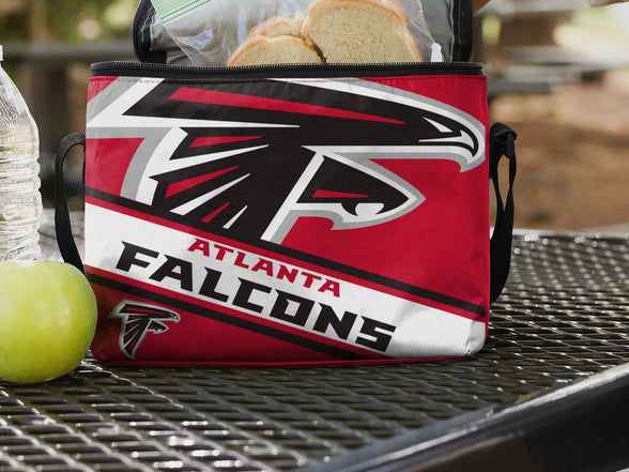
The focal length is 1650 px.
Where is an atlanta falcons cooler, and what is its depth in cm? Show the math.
Position in the image: (290, 212)
Endpoints: (56, 212), (511, 212)
Size in the image = 511 − 56 = 455 px
True size ≈ 26.8 cm
Distance from the camera = focal length × true size ÷ size in the image = 1650 × 26.8 ÷ 455 = 97.2 cm
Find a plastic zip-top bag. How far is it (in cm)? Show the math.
Position in the image: (297, 3)
Endpoints: (154, 8), (419, 1)
Size in the image = √((419 − 154)² + (8 − 1)²) = 265 px
True size ≈ 17.0 cm
Distance from the camera = focal length × true size ÷ size in the image = 1650 × 17.0 ÷ 265 = 105.8 cm
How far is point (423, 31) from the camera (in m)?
1.035
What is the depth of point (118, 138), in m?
0.998
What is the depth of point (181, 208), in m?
0.979
